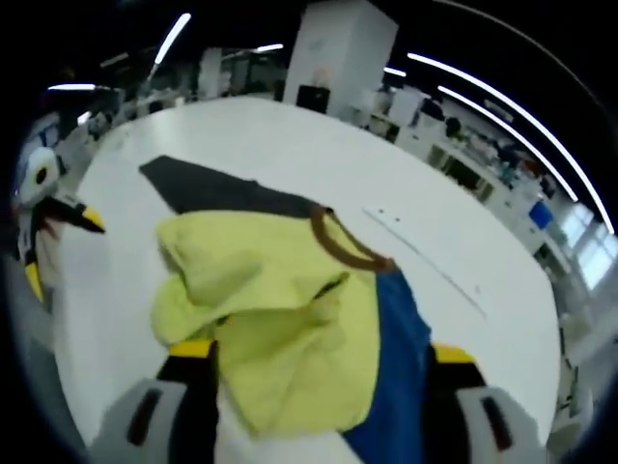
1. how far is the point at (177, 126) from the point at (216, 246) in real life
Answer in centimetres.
77.1 centimetres
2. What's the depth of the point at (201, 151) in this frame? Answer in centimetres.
40.9 centimetres
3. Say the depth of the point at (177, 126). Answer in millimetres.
564 millimetres
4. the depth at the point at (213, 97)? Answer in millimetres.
3612 millimetres
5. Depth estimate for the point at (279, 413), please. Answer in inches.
4.8 inches
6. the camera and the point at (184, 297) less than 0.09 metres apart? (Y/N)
N
